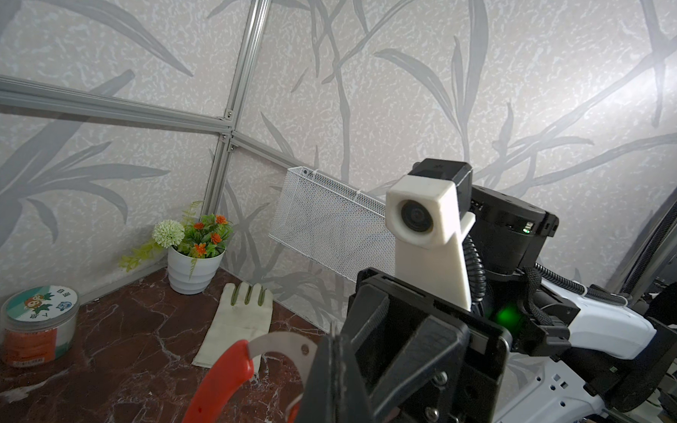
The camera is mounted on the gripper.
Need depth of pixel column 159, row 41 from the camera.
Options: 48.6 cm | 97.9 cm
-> 48.6 cm
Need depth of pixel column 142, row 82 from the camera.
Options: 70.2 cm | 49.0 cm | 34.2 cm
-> 49.0 cm
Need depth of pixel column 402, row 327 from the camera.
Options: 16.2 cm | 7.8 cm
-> 16.2 cm
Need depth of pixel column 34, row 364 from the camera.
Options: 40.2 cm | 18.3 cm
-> 40.2 cm
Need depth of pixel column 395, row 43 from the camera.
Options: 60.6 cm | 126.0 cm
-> 60.6 cm
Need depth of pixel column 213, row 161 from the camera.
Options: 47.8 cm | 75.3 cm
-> 75.3 cm
